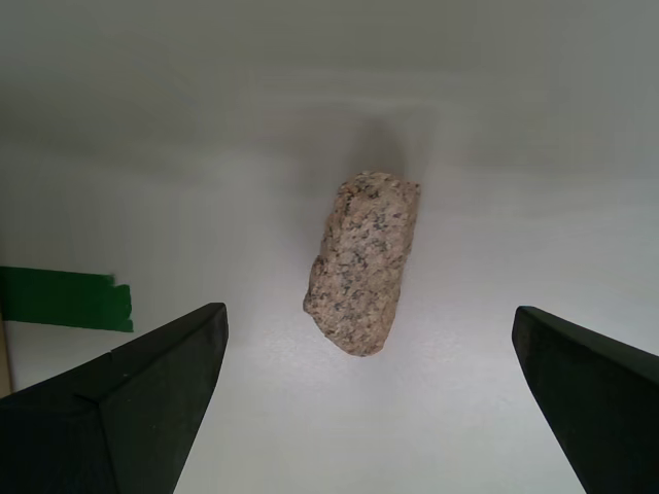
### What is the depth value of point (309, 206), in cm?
15.1 cm

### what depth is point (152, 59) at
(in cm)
14.1 cm

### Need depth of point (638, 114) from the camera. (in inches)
5.1 in

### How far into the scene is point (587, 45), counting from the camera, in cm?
12.6 cm

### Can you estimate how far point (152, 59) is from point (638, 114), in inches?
6.6 in

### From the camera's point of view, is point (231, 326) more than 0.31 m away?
no

